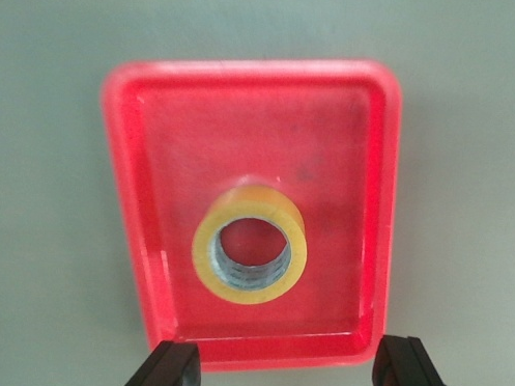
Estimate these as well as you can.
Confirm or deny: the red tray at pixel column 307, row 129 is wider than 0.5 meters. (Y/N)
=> N
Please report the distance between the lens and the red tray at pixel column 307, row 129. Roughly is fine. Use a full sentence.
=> The z-distance from the camera to the red tray at pixel column 307, row 129 is 39 centimeters.
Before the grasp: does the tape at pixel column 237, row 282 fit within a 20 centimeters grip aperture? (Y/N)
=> Y
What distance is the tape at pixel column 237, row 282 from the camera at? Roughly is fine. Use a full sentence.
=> The tape at pixel column 237, row 282 is at a depth of 41 centimeters.
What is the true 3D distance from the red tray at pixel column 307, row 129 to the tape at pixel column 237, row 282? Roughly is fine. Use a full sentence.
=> The red tray at pixel column 307, row 129 and the tape at pixel column 237, row 282 sit about 17 centimeters from each other.
